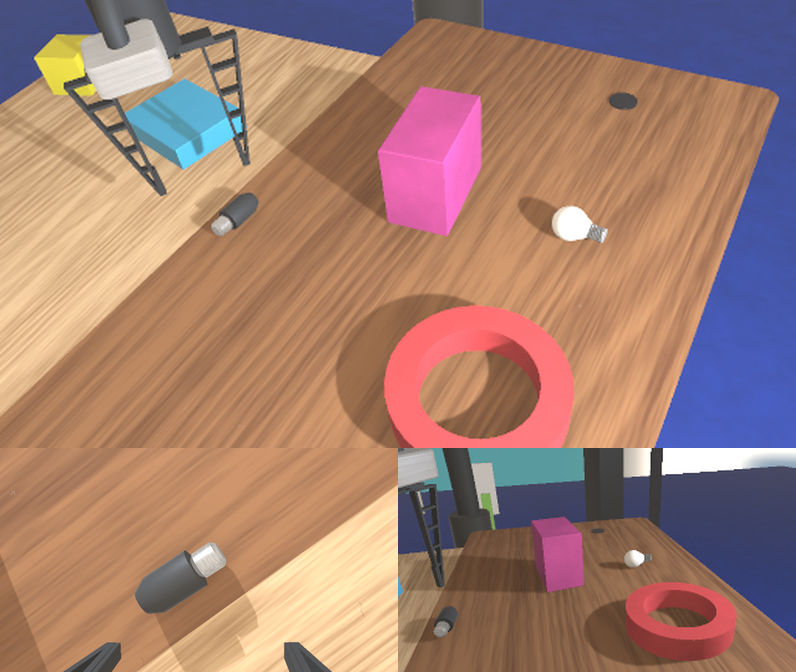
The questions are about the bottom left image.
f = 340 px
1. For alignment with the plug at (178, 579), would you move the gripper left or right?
left
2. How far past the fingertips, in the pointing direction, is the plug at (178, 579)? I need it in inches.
0.7 in
